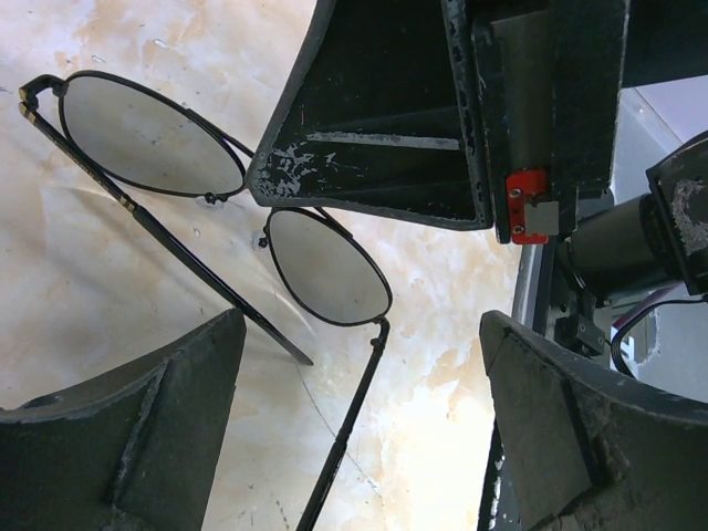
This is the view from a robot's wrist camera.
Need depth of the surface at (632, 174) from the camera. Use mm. ~439 mm
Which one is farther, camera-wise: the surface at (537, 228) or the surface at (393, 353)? the surface at (393, 353)
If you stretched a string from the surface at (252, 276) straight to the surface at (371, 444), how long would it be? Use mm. ~94 mm
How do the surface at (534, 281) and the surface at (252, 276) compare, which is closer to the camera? the surface at (252, 276)
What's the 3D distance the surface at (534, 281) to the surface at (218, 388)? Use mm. ~233 mm
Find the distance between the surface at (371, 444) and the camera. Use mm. ~198 mm
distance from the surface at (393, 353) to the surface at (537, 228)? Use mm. ~139 mm
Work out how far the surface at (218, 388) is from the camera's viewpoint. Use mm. ~124 mm
